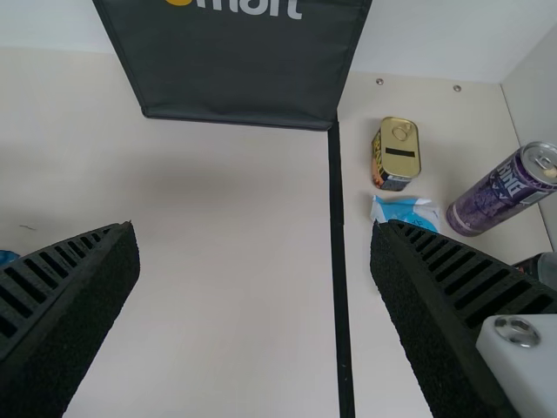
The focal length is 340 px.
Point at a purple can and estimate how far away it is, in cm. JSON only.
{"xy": [500, 194], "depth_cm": 38.9}
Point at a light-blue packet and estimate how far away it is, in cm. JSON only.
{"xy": [408, 212], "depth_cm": 44.1}
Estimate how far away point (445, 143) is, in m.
0.545
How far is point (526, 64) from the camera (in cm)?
55.9
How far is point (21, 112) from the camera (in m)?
0.513
